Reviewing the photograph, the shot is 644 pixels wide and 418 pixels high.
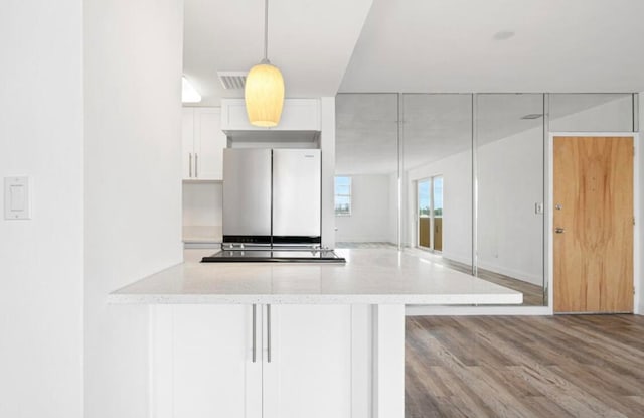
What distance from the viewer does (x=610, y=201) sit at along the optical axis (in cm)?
437

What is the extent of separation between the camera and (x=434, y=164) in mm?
4523

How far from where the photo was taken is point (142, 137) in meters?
1.42

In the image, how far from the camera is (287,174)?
3.45 m

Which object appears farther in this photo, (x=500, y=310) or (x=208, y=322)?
(x=500, y=310)

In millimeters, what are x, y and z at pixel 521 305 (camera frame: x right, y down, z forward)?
(2173, 1051, 4242)

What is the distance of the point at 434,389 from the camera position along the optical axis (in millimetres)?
2482

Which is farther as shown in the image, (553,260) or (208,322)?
(553,260)

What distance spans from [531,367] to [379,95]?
9.69 ft

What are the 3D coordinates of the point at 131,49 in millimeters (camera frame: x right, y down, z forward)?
(-648, -540, 1324)

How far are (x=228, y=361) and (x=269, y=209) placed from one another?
1.97 meters

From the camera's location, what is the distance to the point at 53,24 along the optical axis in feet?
3.38

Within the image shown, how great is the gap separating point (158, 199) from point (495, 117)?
3.97 meters

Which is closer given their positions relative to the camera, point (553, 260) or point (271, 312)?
point (271, 312)

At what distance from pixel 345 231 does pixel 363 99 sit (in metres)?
1.72

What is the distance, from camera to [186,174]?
3793mm

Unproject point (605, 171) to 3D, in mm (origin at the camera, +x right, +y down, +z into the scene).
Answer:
(3179, -418, 4375)

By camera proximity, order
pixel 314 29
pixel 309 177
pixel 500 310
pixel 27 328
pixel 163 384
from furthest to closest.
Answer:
pixel 500 310 → pixel 309 177 → pixel 314 29 → pixel 163 384 → pixel 27 328

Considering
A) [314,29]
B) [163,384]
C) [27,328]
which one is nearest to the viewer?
[27,328]

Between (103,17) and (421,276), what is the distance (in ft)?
4.37

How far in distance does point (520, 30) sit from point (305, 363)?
2686 mm

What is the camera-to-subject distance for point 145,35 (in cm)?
145

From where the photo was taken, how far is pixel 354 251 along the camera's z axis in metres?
2.39
